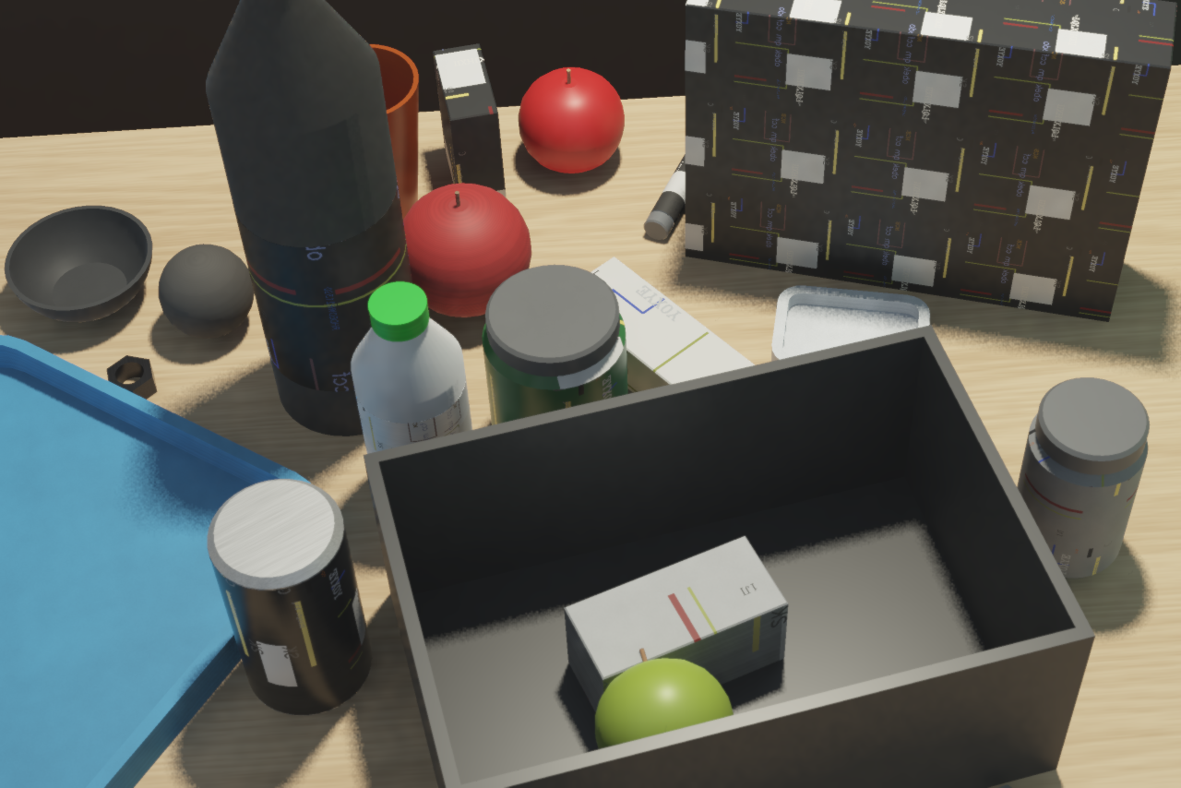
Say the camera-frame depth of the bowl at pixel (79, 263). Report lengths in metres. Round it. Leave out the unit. 1.22
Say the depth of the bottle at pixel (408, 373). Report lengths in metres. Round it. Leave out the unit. 1.00
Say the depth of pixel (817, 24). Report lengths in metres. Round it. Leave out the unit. 1.05
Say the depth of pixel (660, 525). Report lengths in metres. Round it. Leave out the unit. 1.07
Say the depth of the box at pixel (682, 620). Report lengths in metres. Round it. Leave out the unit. 0.97
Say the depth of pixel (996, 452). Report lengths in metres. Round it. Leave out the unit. 0.95
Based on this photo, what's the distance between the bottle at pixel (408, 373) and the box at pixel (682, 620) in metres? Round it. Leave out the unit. 0.19
